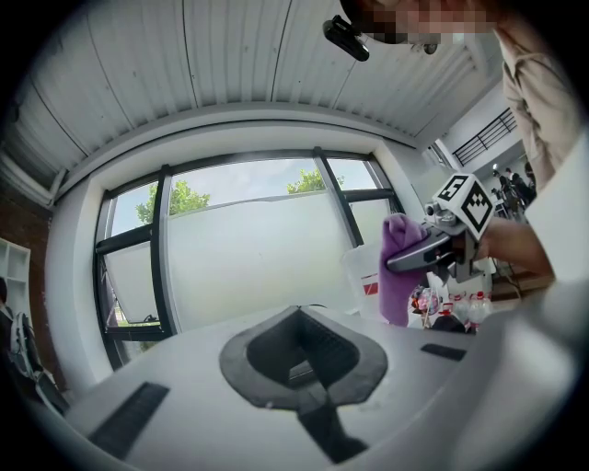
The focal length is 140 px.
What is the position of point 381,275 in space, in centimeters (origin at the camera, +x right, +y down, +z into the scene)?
(13.9, 6.5, 19.8)

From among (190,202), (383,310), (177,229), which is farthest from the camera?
(190,202)

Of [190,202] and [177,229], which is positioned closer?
[177,229]

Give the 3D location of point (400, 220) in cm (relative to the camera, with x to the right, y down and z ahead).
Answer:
(15.8, -2.2, 17.7)

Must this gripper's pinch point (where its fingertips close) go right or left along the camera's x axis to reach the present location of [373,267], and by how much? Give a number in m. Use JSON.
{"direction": "right", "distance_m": 0.388}

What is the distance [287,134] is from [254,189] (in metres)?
0.665

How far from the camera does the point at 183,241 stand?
97.8cm

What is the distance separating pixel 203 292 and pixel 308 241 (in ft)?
3.150

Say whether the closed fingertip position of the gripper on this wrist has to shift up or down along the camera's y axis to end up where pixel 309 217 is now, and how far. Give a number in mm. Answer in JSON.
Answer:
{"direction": "up", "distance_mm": 219}

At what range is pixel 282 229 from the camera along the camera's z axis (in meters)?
1.186

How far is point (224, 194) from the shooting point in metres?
1.184

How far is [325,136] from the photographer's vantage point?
1.337 metres

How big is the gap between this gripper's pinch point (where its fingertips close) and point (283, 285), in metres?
1.017

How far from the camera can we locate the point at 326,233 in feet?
4.143

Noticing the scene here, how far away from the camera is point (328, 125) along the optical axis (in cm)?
127.9

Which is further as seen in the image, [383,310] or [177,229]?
[177,229]

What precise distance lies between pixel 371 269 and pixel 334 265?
565 mm

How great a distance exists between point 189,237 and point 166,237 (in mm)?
227

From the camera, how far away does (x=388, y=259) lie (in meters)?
0.189

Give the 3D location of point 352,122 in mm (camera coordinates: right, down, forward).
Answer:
(671, -1328, 1296)

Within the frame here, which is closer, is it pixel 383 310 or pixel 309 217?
pixel 383 310

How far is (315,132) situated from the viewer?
1.254m

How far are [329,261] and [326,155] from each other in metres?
1.258

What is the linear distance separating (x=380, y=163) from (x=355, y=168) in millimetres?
392

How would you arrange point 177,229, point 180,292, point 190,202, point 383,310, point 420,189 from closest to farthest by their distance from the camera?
point 383,310, point 180,292, point 177,229, point 190,202, point 420,189

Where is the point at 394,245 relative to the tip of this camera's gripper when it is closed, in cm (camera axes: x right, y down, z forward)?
(14.5, -3.8, 7.6)

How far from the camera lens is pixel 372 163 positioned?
1734mm
